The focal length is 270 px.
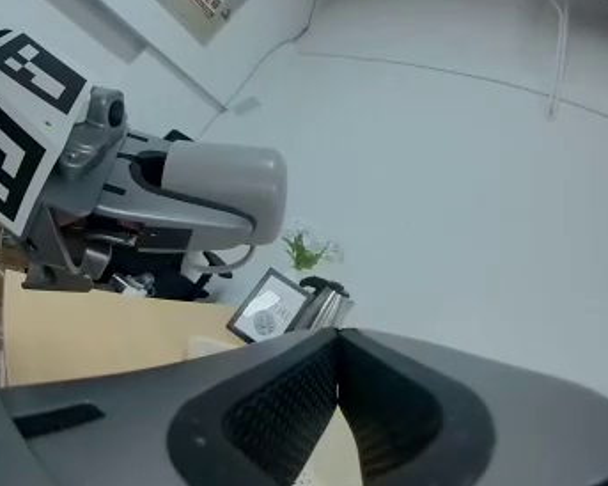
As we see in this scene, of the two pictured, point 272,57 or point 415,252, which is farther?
point 272,57

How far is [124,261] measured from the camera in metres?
1.095

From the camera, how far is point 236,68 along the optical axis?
5.089ft

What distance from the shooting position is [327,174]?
129.0cm

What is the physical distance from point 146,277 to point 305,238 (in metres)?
0.857

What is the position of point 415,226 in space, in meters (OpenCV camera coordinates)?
(0.450, -0.061, 1.023)

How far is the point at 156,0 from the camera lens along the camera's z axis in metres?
1.011

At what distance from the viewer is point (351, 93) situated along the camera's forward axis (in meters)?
1.317

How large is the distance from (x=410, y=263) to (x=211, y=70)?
1.616m

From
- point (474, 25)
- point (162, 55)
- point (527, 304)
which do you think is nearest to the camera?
point (527, 304)

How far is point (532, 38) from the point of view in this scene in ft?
2.677

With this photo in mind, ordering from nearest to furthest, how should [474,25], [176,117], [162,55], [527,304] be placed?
[527,304], [474,25], [162,55], [176,117]

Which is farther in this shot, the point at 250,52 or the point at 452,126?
the point at 250,52

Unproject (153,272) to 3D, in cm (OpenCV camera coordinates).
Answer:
(-72.4, 15.4, 122.9)

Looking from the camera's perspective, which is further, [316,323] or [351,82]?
[351,82]

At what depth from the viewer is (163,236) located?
0.164 metres

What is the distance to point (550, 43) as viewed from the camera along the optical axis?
767 mm

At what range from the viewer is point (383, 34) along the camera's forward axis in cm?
127.9

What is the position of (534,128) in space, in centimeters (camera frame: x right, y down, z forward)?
(95.4, -44.8, 80.9)

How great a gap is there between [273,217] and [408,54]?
152.5cm

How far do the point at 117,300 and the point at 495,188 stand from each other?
4.058 ft

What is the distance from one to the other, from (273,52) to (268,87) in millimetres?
293

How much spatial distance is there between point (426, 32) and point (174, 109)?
62.22 inches
